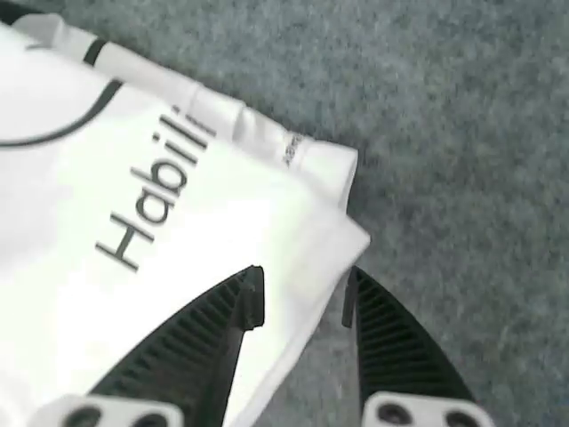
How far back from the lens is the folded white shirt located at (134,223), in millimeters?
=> It's 170 millimeters away.
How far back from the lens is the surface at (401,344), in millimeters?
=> It's 95 millimeters away.
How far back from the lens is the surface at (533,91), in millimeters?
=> It's 181 millimeters away.
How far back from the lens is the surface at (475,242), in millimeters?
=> It's 189 millimeters away.
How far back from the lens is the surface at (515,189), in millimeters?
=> It's 187 millimeters away.
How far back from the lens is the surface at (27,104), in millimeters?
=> It's 163 millimeters away.
